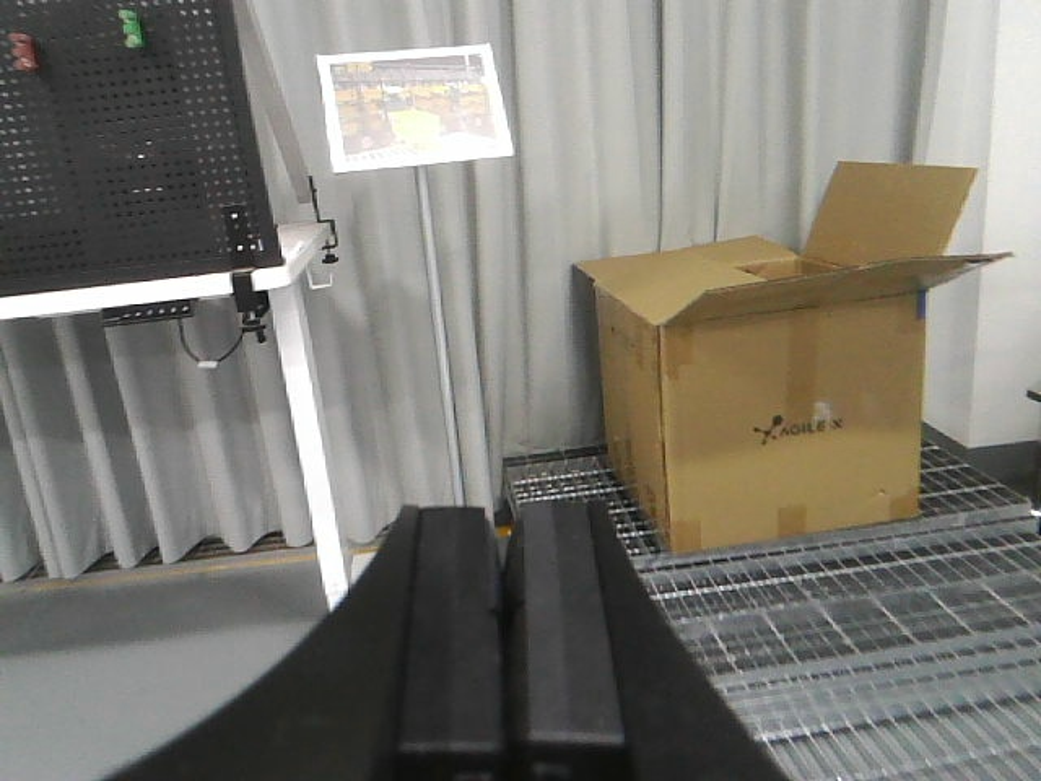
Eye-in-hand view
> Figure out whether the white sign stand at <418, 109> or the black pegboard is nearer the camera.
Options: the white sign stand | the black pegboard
the black pegboard
